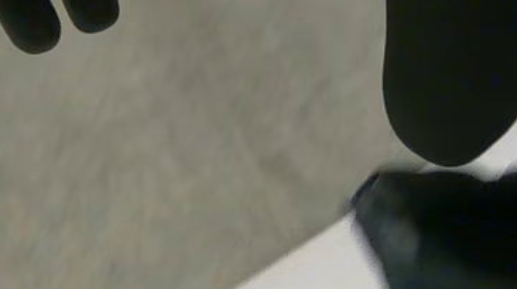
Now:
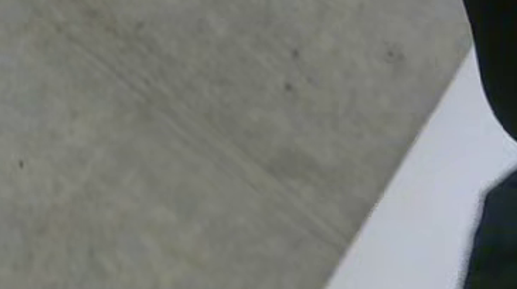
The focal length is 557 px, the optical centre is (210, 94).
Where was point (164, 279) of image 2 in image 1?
[149, 210]
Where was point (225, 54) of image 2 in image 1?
[267, 62]
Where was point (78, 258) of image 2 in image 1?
[93, 167]
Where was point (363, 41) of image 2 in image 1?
[379, 98]
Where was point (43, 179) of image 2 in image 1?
[92, 98]
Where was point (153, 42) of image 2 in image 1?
[216, 30]
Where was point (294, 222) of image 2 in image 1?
[263, 211]
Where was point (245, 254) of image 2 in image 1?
[216, 218]
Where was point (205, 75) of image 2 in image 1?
[245, 72]
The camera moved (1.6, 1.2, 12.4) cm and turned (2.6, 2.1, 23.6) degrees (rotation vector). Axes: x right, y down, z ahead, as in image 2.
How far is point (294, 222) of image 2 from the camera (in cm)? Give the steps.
Same point in image 1: (263, 211)
Lens distortion: small
Without the rotation = (263, 211) rotated by (-2.6, -2.1, -23.6) degrees = (291, 209)
Shift in y = 209 - 222 = -13 px
Pixels from centre = 209 - 94 = 115 px
Depth = (focal length · move down - pixels from centre · move ahead) / shift = (557 · 1.2 - 115 · 12.4) / (-13) = (668.4 - 1426) / (-13) = -757.6 / (-13) = 58.3 cm
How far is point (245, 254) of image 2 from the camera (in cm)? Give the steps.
Same point in image 1: (216, 218)
Lens distortion: small
Without the rotation = (216, 218) rotated by (-2.6, -2.1, -23.6) degrees = (251, 235)
Shift in y = 235 - 254 = -19 px
Pixels from centre = 235 - 94 = 141 px
Depth = (focal length · move down - pixels from centre · move ahead) / shift = (557 · 1.2 - 141 · 12.4) / (-19) = (668.4 - 1748.4) / (-19) = -1080 / (-19) = 56.8 cm
